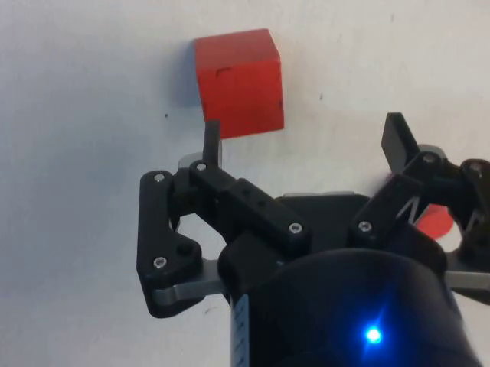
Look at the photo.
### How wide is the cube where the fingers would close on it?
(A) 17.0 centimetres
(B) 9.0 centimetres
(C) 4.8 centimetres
C

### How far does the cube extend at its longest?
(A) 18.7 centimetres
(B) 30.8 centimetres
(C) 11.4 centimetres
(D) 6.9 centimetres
D

